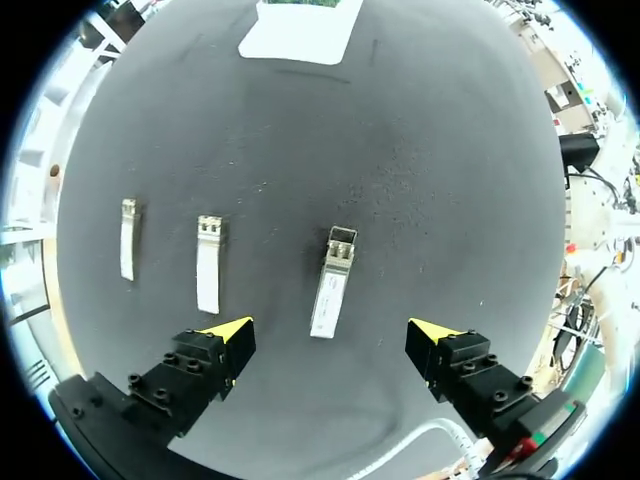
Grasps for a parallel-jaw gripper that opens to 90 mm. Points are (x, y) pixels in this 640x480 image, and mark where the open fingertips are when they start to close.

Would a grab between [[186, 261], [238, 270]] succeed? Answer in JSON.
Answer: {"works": true}

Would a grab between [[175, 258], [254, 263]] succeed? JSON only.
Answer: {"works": true}

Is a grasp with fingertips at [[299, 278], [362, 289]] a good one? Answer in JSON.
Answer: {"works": true}

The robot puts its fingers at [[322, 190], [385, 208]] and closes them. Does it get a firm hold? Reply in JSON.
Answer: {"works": false, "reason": "misses"}

